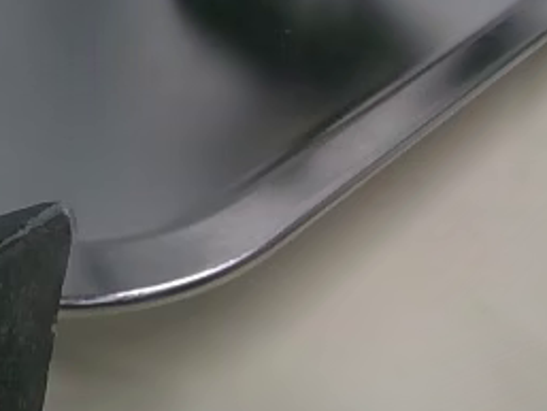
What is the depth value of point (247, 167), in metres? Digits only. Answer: 0.178
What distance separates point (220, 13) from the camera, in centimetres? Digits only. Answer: 22.5
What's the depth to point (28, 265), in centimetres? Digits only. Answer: 8.8
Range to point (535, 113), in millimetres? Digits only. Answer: 211
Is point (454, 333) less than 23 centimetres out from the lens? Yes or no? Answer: yes
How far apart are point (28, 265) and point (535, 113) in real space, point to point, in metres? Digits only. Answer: 0.156
